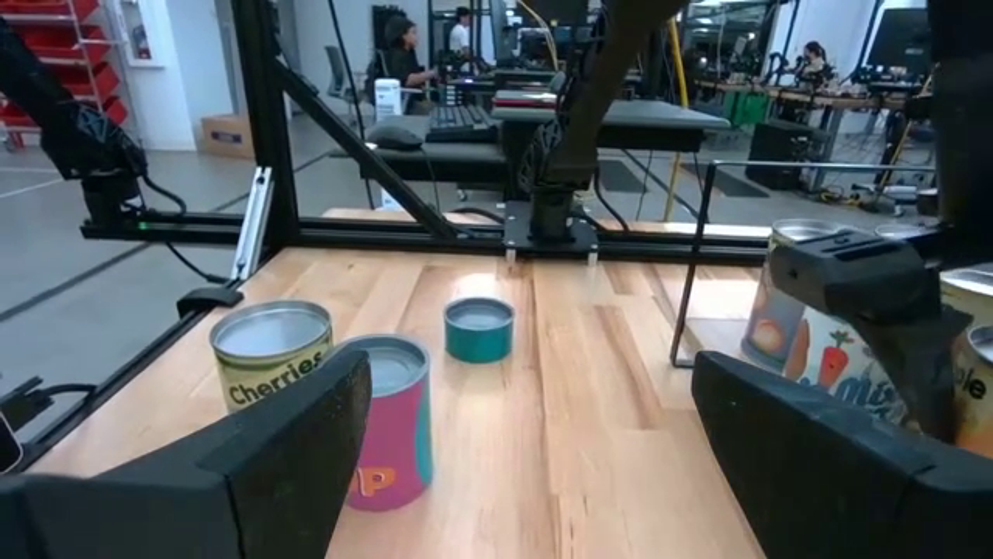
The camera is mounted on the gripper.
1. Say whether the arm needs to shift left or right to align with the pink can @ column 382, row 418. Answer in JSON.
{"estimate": "left"}
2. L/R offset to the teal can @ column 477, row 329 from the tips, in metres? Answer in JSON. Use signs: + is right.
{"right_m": -0.023}
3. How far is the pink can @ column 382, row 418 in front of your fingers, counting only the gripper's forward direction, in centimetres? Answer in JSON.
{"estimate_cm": 13.0}
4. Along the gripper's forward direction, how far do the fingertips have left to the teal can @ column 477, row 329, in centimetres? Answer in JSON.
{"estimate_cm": 29.5}
